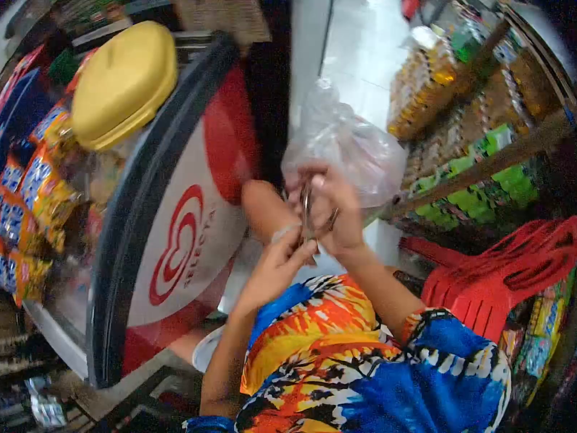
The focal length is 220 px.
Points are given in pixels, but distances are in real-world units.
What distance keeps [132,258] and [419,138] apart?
4.015ft

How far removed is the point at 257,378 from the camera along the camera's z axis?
34.3 centimetres

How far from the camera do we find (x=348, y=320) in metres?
0.350

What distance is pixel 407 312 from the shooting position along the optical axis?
289mm

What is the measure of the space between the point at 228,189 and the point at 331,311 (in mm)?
413

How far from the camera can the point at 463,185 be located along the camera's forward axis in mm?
504

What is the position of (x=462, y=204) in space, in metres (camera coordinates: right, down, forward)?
(0.573, -0.040, 0.561)

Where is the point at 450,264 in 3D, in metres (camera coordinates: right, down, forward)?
(0.562, 0.160, 0.601)

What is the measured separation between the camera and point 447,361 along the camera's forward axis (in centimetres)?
12.7

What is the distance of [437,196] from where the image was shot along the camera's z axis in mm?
647

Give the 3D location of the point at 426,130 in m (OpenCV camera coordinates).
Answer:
(0.683, -0.418, 0.874)

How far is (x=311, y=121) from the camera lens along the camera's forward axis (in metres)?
0.469

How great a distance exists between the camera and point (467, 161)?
49.9cm

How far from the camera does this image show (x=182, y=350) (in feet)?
2.114
